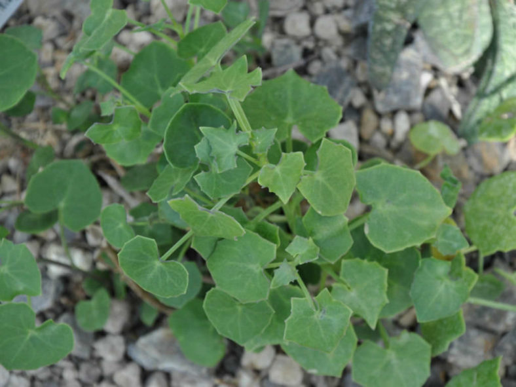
(1) Give an estimate of the overall length of the small stone @ (258, 358).
Solution: 2.1 centimetres
(2) Next: overall length of the green leaf @ (292, 107).
Solution: 5.2 centimetres
(3) Does the grey rock @ (162, 353) stretch wider than 5.5 centimetres? (yes/no)
Solution: no
